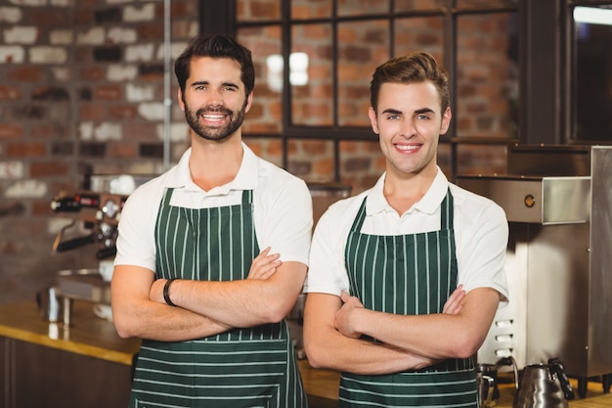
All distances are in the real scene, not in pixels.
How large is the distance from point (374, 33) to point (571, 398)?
71.8 inches

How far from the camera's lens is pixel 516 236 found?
2.99 meters

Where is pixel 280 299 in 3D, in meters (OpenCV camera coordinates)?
(-0.06, 0.23, 2.69)

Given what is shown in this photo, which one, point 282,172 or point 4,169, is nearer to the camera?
point 282,172

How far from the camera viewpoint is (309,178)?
174 inches

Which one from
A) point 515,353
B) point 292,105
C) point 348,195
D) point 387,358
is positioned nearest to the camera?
point 387,358

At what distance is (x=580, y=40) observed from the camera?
3.52 metres

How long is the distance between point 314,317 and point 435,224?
0.35 metres

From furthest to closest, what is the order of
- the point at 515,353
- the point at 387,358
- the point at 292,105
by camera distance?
the point at 292,105, the point at 515,353, the point at 387,358

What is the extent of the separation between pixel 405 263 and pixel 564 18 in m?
1.38

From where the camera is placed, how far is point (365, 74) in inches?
166

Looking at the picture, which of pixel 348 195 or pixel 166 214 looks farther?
pixel 348 195

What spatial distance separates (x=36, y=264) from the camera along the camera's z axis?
5.15m

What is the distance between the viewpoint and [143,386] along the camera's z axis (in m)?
2.84

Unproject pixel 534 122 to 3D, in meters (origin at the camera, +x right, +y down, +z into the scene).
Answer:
(0.74, -0.26, 3.60)

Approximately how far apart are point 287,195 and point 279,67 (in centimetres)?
185

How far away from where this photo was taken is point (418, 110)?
2.48 m

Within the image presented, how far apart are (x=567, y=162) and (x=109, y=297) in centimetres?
169

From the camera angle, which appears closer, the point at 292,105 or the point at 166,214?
the point at 166,214

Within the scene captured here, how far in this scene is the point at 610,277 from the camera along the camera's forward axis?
2928 mm

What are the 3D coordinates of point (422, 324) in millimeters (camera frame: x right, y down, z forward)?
(253, 260, 2395)

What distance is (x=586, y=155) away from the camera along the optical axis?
293cm

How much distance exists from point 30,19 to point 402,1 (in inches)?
74.7
